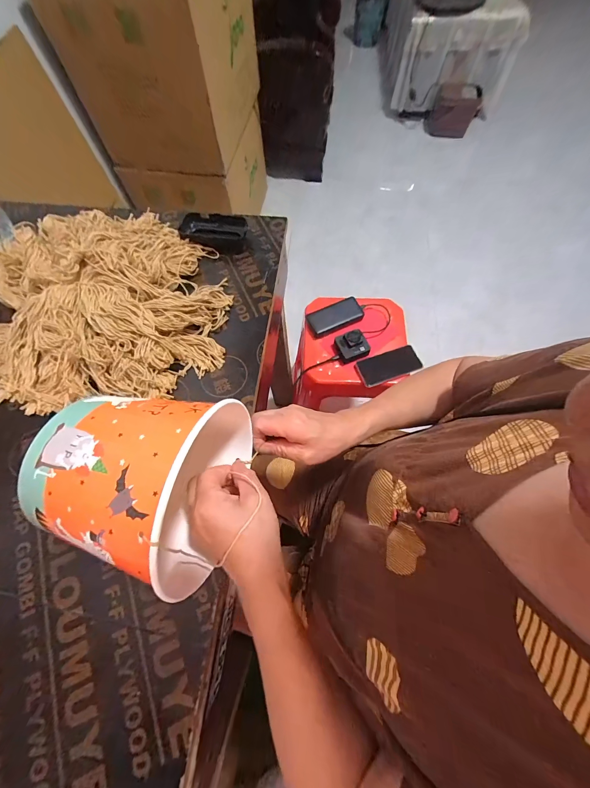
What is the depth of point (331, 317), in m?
0.812
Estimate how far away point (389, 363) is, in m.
0.763
